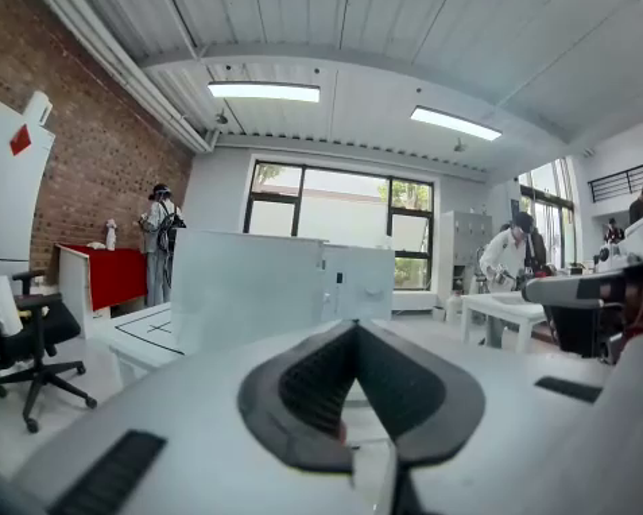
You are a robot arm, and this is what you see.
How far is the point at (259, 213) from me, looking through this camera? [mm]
3399 mm
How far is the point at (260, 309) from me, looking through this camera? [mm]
245 mm
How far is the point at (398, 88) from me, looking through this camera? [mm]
1646 mm
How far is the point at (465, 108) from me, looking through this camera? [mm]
1649 mm
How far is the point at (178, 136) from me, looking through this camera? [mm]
2475 mm
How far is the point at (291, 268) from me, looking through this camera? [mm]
223 mm
